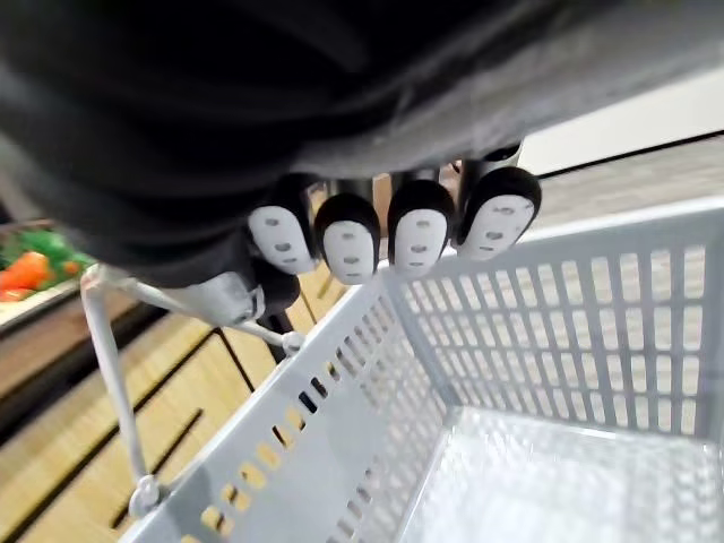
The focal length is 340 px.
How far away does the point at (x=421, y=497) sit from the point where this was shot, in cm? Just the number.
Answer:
29.7
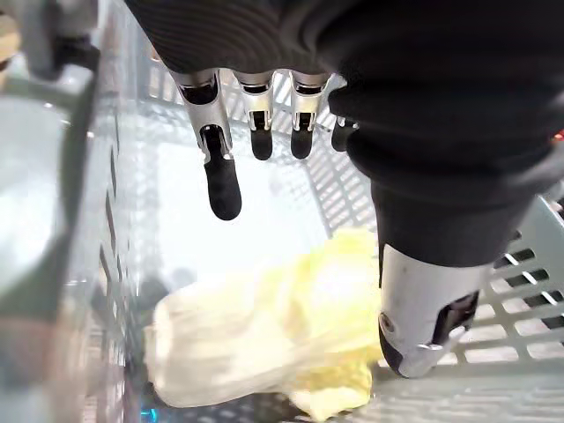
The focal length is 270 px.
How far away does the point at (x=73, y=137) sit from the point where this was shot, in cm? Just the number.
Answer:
7.5
